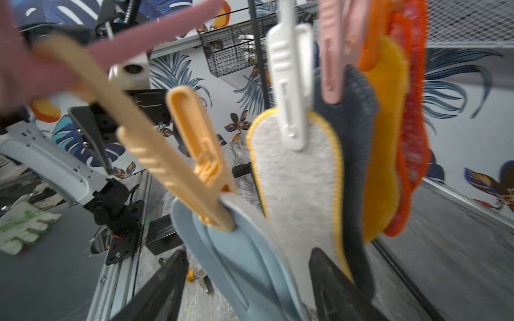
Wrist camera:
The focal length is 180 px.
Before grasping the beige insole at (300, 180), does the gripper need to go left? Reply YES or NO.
NO
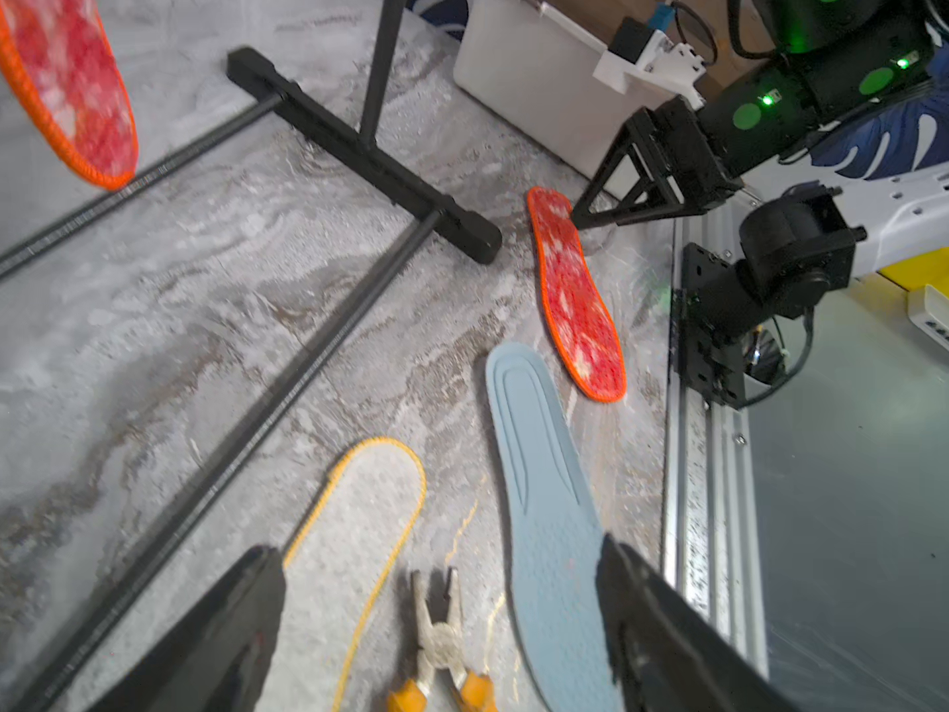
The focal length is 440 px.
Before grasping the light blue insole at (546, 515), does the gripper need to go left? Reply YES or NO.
NO
